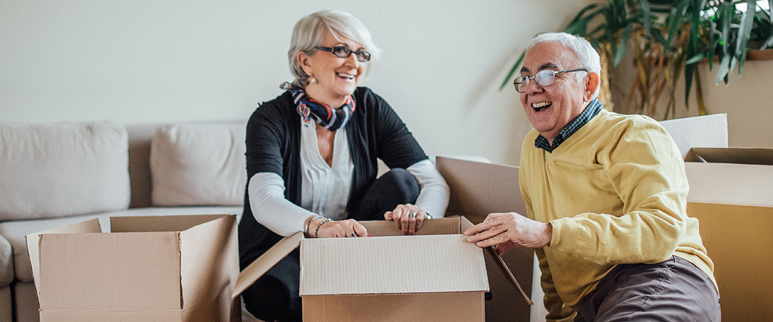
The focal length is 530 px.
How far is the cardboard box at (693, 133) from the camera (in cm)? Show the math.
Opposite edges: (658, 122), (726, 114)
Physical size ≈ 19.5 cm
Size in the image = sqrt((726 - 658)^2 + (122 - 114)^2) = 68 px
Distance from the camera = focal length * physical size / size in the image = 530 * 19.5 / 68 = 152.0 cm
